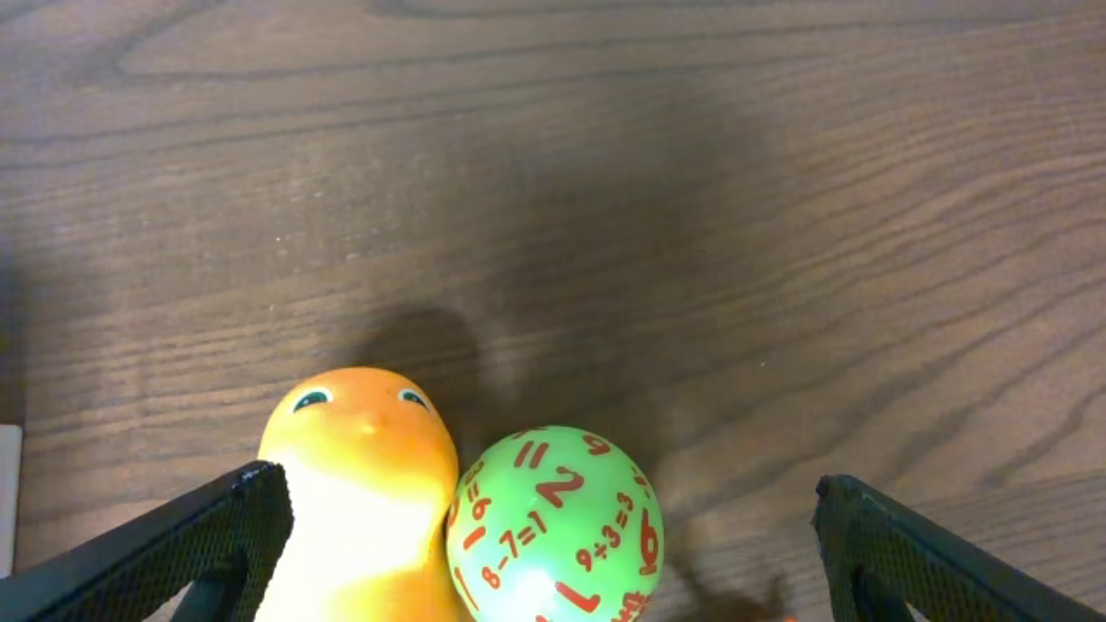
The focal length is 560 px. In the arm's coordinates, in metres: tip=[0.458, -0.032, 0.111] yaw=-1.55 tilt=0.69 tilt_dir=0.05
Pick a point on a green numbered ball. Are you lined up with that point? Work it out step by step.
Green numbered ball: pixel (555, 533)
Spot straight below the gripper: (553, 494)
Gap right in the image ≈ 0.001 m
Gap up in the image ≈ -0.009 m
Image right, in the arm's axes = (cos(yaw), sin(yaw)) = (cos(-1.55), sin(-1.55)) = (0.021, -1.000)
Image up, in the arm's axes = (-sin(yaw), cos(yaw)) = (1.000, 0.021)
Move = gap right × image right + gap up × image up = 0.001 × (0.021, -1.000) + (-0.009) × (1.000, 0.021) = (-0.009, -0.001) m
New position = tip + move = (0.458, -0.032) + (-0.009, -0.001) = (0.449, -0.033) m
Distance to move = √((-0.009)² + (-0.001)²) = 0.009 m
Lined up (within 0.02 m)? 0.009 < 0.02, so yes
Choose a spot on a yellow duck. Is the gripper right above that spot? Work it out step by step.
Yellow duck: pixel (358, 441)
Spot straight below the gripper: (553, 494)
Gap right in the image ≈ -0.053 m
Gap up in the image ≈ 0.013 m
Image right, in the arm's axes = (cos(yaw), sin(yaw)) = (cos(-1.55), sin(-1.55)) = (0.021, -1.000)
Image up, in the arm's axes = (-sin(yaw), cos(yaw)) = (1.000, 0.021)
Move = gap right × image right + gap up × image up = -0.053 × (0.021, -1.000) + 0.013 × (1.000, 0.021) = (0.012, 0.053) m
New position = tip + move = (0.458, -0.032) + (0.012, 0.053) = (0.470, 0.021) m
Distance to move = √(0.012² + 0.053²) = 0.054 m
Lined up (within 0.02 m)? 0.054 ≥ 0.02, so no
